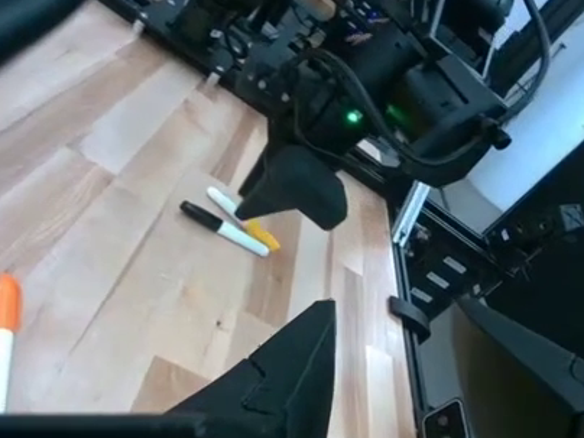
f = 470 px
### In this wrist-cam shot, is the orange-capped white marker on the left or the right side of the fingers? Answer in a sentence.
I'm going with left.

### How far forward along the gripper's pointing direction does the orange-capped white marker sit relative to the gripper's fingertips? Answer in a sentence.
That'd be 4.8 inches.

